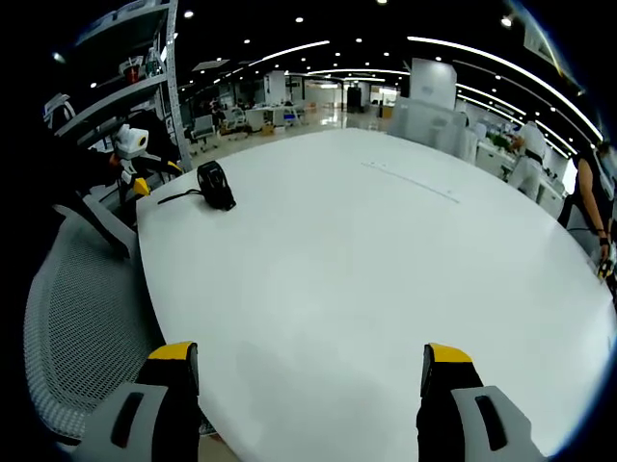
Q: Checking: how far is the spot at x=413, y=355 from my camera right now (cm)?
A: 16.5
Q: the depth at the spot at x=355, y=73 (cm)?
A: 429.8
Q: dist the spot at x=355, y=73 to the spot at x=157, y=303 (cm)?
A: 674.5
